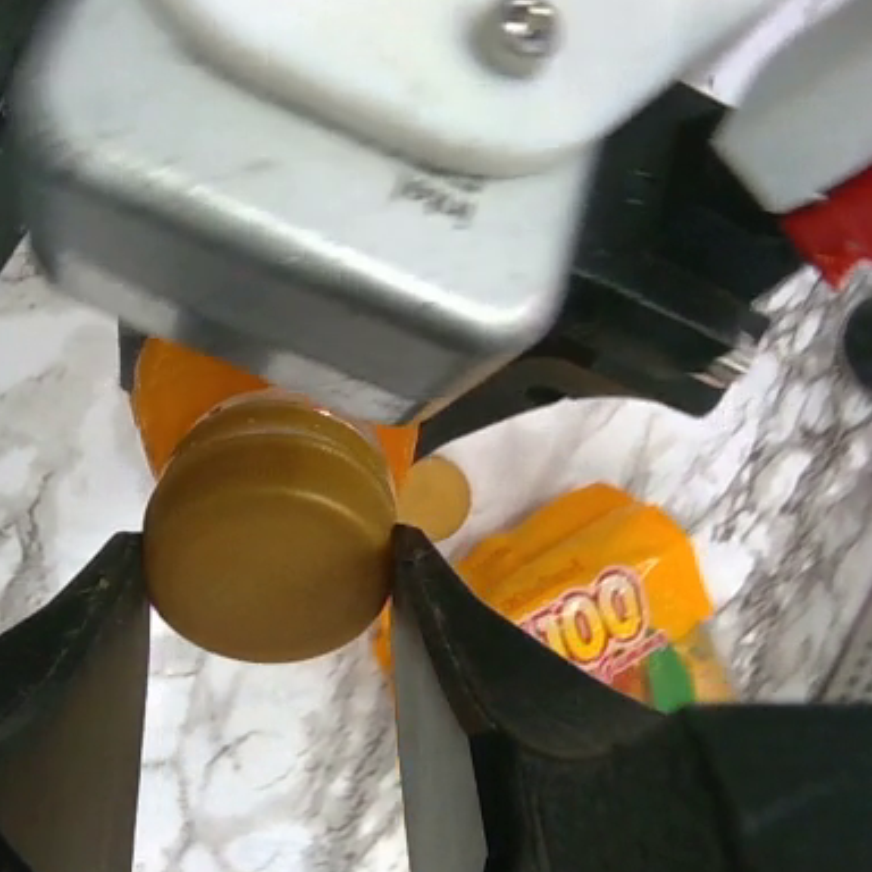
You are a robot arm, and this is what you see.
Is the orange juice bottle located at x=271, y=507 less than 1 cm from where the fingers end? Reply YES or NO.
NO
